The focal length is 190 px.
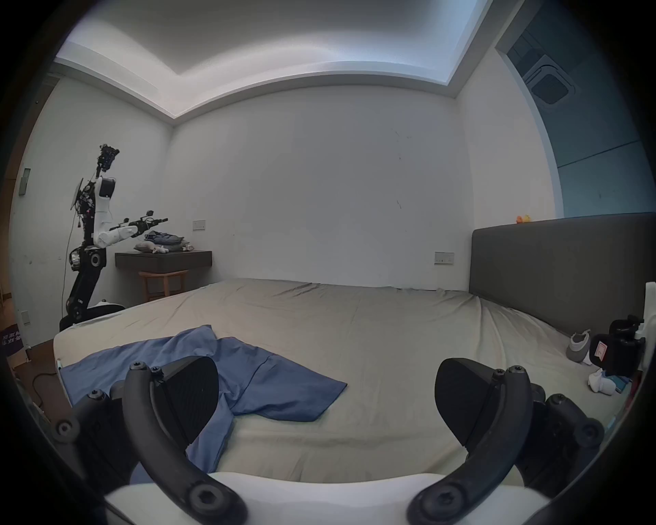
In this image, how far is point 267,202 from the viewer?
4.888ft

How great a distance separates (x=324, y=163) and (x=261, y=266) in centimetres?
97.7

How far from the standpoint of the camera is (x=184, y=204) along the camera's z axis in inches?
62.84

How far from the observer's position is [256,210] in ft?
4.941

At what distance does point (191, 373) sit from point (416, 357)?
57.5 centimetres

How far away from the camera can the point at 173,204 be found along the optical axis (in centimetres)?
161.5

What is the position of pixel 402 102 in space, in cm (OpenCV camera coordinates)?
(66.9, -145.1, 127.0)

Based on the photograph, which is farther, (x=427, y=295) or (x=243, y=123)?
(x=243, y=123)

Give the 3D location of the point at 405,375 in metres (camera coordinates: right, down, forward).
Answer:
(0.190, 0.278, 0.407)

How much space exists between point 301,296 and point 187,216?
1.508 meters

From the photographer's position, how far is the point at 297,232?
4.861ft

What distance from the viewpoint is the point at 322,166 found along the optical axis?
1412 mm

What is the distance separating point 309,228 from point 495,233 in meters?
1.349

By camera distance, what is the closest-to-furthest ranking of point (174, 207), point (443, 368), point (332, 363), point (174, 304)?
1. point (443, 368)
2. point (332, 363)
3. point (174, 304)
4. point (174, 207)

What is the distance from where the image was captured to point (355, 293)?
49.04 inches

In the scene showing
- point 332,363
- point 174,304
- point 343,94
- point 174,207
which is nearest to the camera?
point 332,363

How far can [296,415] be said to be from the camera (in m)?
0.277

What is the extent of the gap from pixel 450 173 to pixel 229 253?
199.8 cm

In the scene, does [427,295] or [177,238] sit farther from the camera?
[177,238]

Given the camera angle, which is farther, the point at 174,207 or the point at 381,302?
the point at 174,207

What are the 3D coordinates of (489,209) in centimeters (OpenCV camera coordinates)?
(118.5, -40.1, 107.8)

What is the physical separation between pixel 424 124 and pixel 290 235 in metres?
1.517

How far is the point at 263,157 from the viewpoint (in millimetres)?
1460
